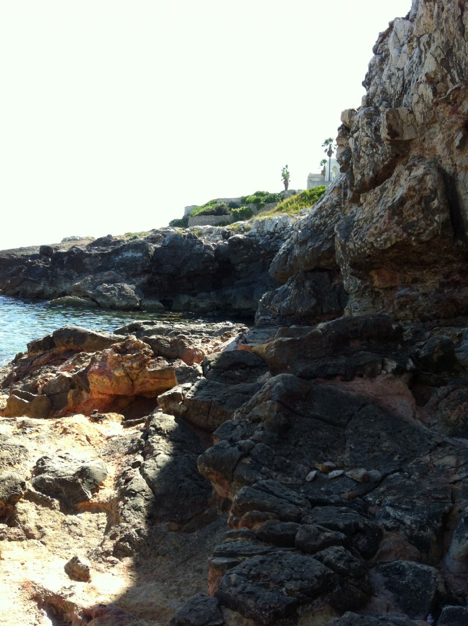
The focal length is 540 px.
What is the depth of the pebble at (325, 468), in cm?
541.4
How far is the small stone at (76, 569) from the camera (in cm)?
507.4
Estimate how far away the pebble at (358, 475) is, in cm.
515.6
